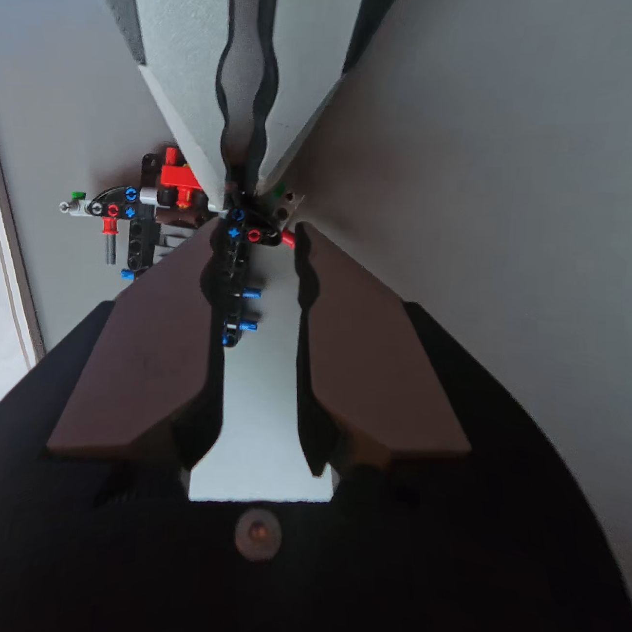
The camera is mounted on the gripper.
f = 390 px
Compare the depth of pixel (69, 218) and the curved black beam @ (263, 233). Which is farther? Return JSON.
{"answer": "pixel (69, 218)"}
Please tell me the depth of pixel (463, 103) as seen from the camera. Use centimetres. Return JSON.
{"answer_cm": 17.1}
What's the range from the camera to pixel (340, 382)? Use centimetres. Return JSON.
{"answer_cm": 7.8}
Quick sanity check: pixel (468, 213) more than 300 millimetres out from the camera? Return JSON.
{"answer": false}
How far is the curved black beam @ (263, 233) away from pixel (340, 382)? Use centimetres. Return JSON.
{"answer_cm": 9.2}
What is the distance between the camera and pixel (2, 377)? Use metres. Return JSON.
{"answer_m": 0.201}
